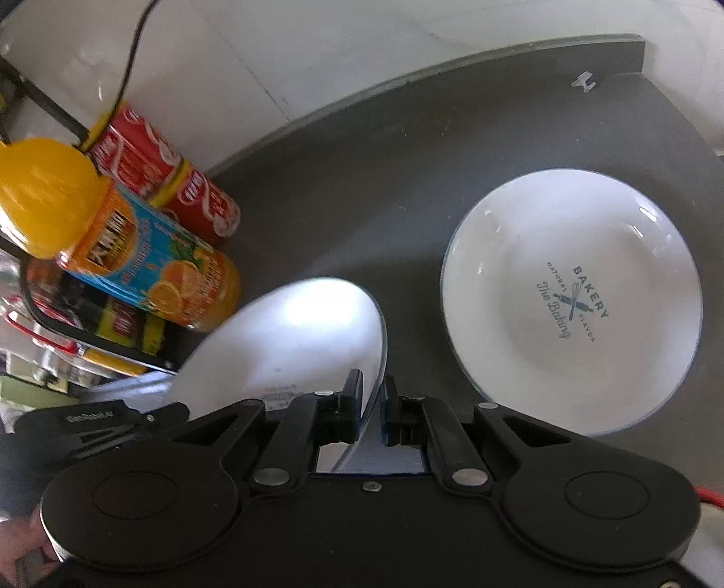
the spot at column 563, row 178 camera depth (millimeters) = 196
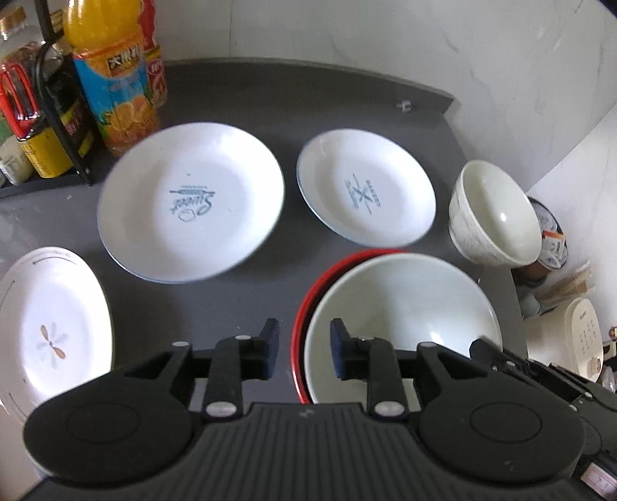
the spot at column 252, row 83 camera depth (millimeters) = 399
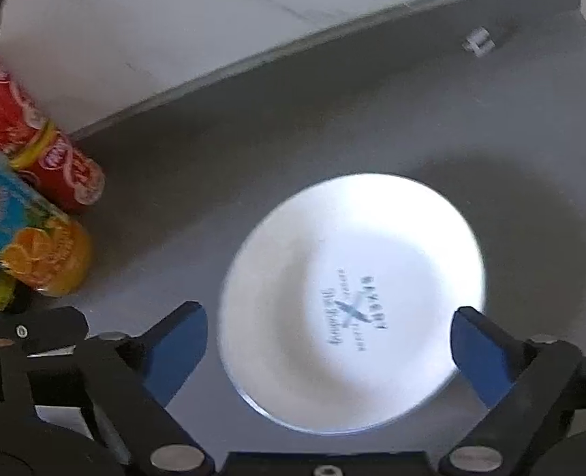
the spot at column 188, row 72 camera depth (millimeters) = 460
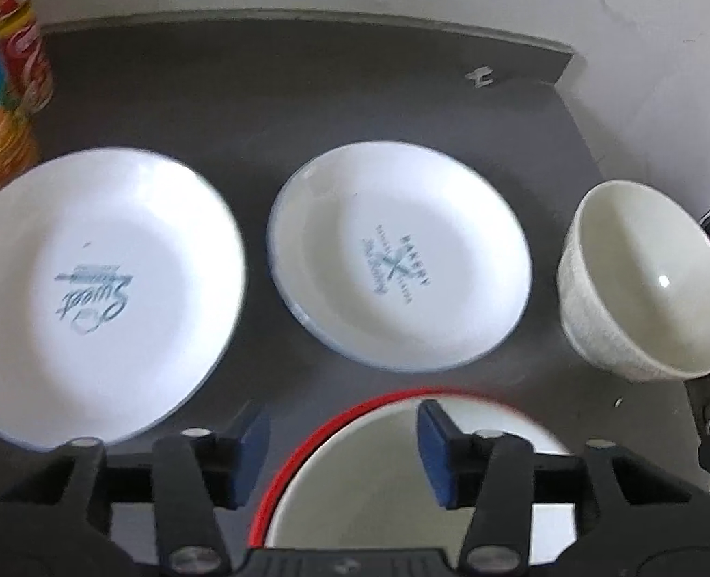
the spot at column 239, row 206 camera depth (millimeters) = 353
